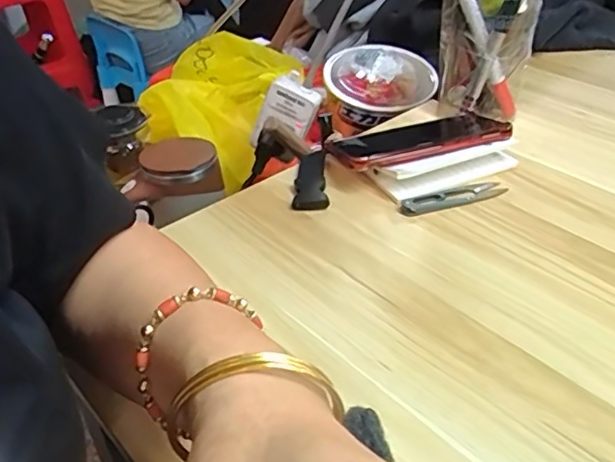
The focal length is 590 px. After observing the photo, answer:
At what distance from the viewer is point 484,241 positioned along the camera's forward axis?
47.4cm

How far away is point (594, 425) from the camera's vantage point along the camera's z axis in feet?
1.115

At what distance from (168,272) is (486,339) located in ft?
0.725

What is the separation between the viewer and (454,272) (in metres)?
0.445

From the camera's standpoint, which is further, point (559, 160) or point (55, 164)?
point (559, 160)

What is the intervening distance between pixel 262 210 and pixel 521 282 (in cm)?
22.2

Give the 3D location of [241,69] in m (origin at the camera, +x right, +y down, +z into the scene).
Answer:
(-0.099, -0.240, 0.868)

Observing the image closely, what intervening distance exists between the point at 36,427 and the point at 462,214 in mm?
388

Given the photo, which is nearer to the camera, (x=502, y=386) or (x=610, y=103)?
(x=502, y=386)

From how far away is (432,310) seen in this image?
0.415 meters

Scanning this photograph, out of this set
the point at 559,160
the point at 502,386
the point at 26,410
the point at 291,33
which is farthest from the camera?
the point at 291,33

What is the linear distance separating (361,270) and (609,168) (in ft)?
0.936

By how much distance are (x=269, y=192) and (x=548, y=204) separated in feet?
0.812

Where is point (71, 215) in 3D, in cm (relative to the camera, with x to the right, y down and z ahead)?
(-11.3, -0.7, 28.2)

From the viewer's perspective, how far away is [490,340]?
39.2 centimetres

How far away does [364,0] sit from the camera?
985 mm

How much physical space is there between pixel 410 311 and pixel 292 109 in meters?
0.332

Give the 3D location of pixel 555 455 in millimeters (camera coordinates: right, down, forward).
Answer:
(139, 126, 327)

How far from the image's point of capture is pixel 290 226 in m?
0.499

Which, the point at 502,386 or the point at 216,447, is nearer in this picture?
the point at 216,447

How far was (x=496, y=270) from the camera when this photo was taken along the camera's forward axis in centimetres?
44.7

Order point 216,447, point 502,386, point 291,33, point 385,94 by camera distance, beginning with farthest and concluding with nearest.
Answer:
1. point 291,33
2. point 385,94
3. point 502,386
4. point 216,447

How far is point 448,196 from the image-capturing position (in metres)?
0.518
